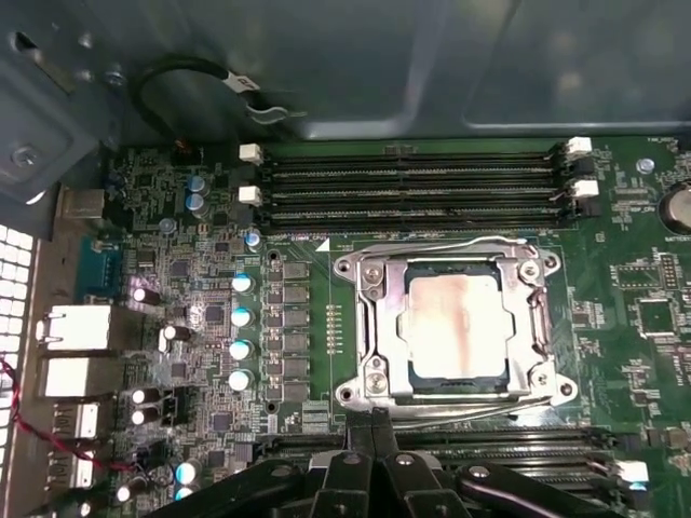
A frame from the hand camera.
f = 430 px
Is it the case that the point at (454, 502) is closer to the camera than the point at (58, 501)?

yes

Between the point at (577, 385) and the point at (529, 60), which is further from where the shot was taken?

the point at (577, 385)

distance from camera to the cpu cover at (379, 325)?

0.184 m

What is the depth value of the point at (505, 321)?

0.183 m

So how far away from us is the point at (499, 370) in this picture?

0.177 m

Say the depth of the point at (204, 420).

0.181 m

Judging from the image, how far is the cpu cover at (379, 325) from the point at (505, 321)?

0.054 m

